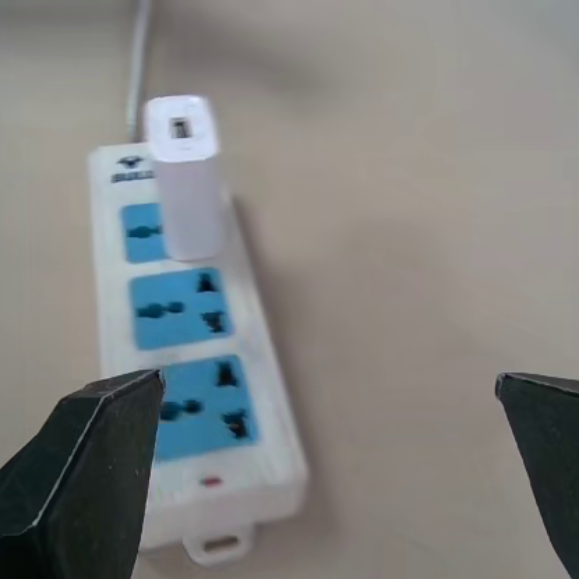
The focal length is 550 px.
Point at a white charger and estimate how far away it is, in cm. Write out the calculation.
Pixel: (182, 175)
Opposite edges: (175, 96), (199, 259)
Size in pixels = √((199 − 175)² + (259 − 96)²) = 165 px
Physical size ≈ 6.0 cm
Distance = focal length × physical size ÷ size in pixels = 550 × 6.0 ÷ 165 = 20.0 cm
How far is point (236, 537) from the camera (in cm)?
18.7
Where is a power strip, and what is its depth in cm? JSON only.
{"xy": [197, 364], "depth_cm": 18.8}
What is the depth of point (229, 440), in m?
0.17
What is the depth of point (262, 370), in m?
0.19
